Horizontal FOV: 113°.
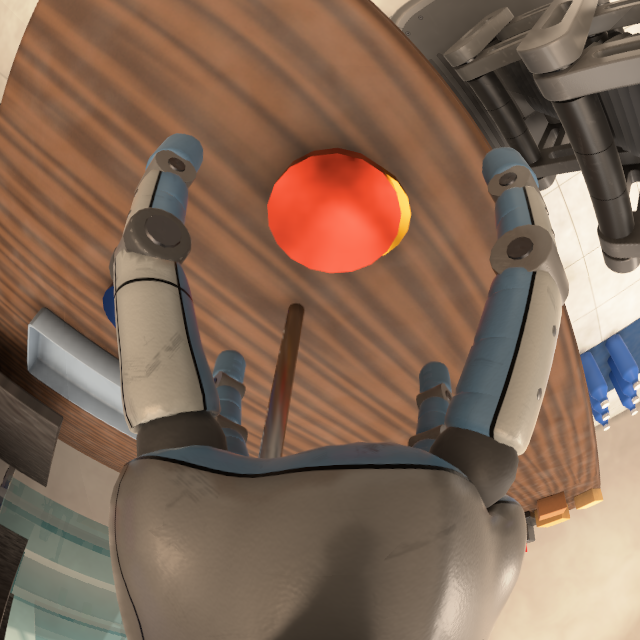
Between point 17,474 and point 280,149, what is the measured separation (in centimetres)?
230.2

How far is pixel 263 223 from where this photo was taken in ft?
0.63

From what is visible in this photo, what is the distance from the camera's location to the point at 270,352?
27.4 centimetres

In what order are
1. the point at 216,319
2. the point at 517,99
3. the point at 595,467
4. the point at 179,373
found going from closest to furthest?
the point at 179,373 → the point at 216,319 → the point at 517,99 → the point at 595,467

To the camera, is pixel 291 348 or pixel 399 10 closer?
pixel 291 348

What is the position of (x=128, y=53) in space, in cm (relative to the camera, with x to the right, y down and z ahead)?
(-10.6, -14.7, 11.4)

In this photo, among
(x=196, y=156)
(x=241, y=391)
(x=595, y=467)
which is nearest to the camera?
(x=196, y=156)

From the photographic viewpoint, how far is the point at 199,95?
0.14 meters

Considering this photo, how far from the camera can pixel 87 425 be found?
0.47 meters

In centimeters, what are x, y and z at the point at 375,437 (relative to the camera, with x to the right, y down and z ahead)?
(6.7, 14.2, 37.2)

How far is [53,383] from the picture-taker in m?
0.33

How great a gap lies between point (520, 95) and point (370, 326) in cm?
56.5

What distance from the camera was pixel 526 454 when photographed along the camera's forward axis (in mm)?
413

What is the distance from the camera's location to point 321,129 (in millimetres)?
149

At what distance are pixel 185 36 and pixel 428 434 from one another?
22.0 centimetres

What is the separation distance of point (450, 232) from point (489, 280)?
5.1 centimetres

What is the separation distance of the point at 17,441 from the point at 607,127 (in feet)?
3.36

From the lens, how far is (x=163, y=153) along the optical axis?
73 millimetres

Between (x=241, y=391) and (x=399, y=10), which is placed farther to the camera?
(x=399, y=10)

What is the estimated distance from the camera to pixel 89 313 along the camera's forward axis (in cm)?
26.1

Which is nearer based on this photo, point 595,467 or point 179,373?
point 179,373

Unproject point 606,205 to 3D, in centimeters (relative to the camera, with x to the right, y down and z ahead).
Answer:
(27.0, -10.8, 20.9)

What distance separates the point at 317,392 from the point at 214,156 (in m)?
0.23
